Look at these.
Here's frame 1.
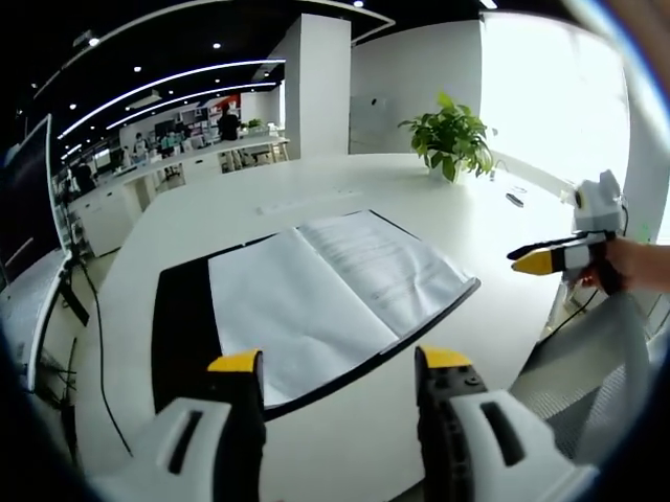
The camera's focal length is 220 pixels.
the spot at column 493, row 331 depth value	23.4 cm
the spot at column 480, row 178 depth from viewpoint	98.4 cm
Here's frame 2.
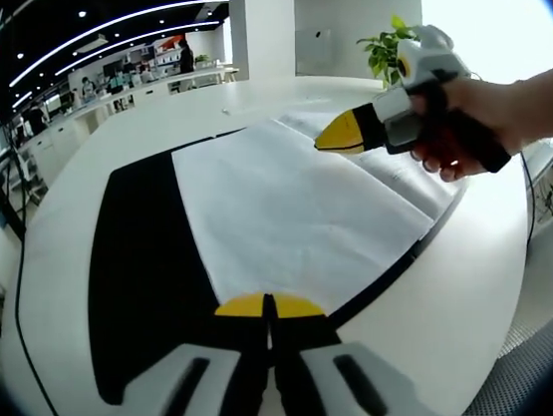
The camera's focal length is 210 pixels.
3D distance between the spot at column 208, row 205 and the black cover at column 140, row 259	8.3 cm
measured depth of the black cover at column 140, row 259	14.4 cm
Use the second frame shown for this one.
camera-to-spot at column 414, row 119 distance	12.9 cm
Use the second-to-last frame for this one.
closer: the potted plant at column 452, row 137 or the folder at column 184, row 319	The folder
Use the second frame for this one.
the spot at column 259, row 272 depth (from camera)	13.7 cm
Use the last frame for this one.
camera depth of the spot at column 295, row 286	12.8 cm
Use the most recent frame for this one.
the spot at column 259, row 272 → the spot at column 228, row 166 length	15.0 cm
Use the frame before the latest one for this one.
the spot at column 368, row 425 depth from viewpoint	15.6 cm
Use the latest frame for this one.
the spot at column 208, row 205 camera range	19.3 cm
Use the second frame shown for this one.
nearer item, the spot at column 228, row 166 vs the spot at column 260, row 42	The spot at column 228, row 166
